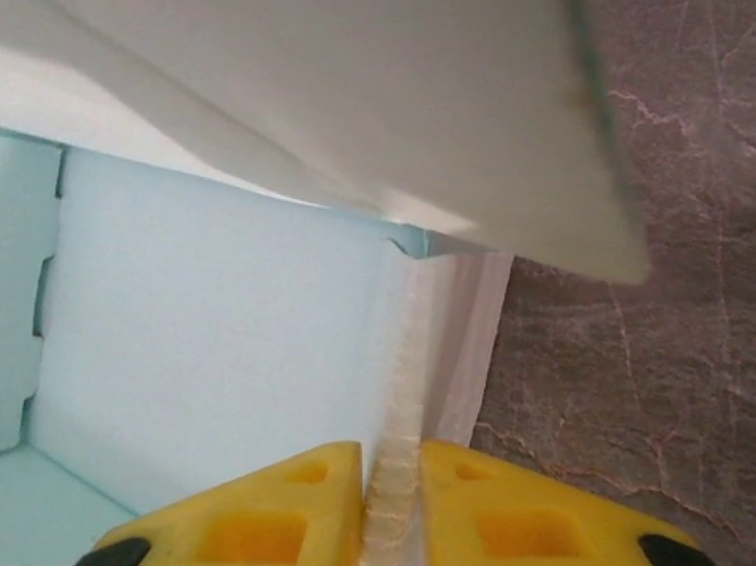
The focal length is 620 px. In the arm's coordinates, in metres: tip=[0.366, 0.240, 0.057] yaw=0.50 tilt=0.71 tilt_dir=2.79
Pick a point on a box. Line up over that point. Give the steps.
Box: at (119, 335)
Going straight down, the gripper lands at: (394, 468)
Error right in the picture ≈ -0.111 m
Error up in the picture ≈ 0.012 m
Picture right, in the arm's axes = (cos(yaw), sin(yaw)) = (cos(0.50), sin(0.50)) = (0.878, 0.479)
Picture up, in the arm's axes = (-sin(yaw), cos(yaw)) = (-0.479, 0.878)
Move = error right * picture right + error up * picture up = -0.111 * (0.878, 0.479) + 0.012 * (-0.479, 0.878) = (-0.103, -0.043) m
Target = tip + move = (0.366, 0.240) + (-0.103, -0.043) = (0.263, 0.197) m
Distance to move = sqrt((-0.103)^2 + (-0.043)^2) = 0.112 m
Lined up already (within 0.02 m)? 0.112 >= 0.02, so no
